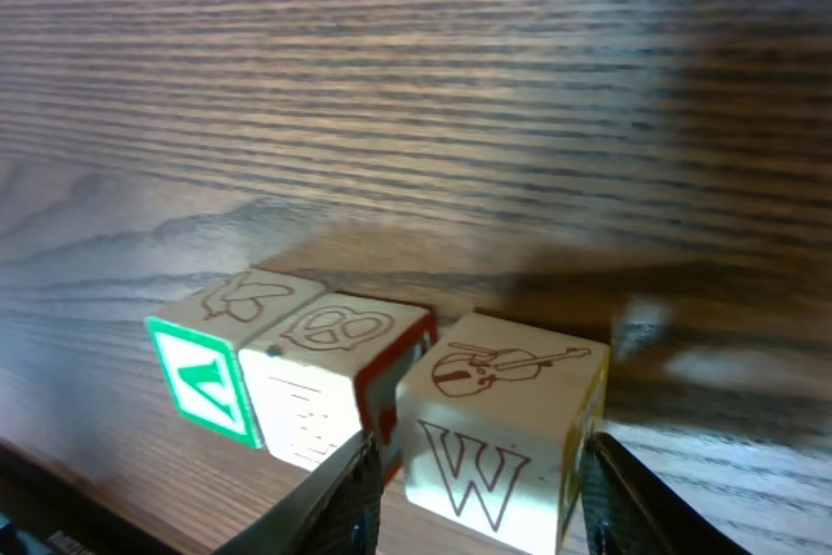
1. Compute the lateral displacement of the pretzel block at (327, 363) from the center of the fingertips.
left 2.9 centimeters
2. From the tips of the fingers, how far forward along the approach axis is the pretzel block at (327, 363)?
~0.8 centimeters
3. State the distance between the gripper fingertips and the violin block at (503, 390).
~1.8 centimeters
